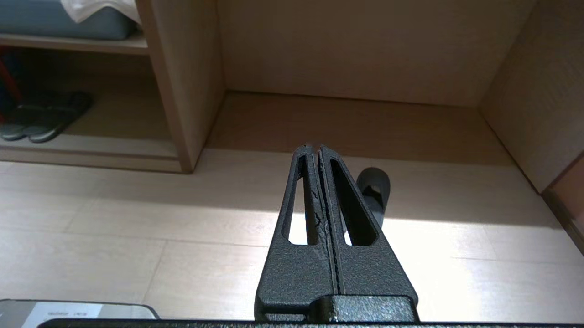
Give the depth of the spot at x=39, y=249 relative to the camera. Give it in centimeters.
I'd estimate 77.2 cm.

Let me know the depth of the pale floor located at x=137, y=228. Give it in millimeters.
Maybe 830 mm.

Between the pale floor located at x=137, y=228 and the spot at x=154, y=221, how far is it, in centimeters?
Best guess: 4.9 cm.

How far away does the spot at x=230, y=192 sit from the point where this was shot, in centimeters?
Somewhere near 93.5 cm.

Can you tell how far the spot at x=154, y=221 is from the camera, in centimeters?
Close to 84.7 cm.

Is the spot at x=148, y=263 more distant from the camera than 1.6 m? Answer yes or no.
no

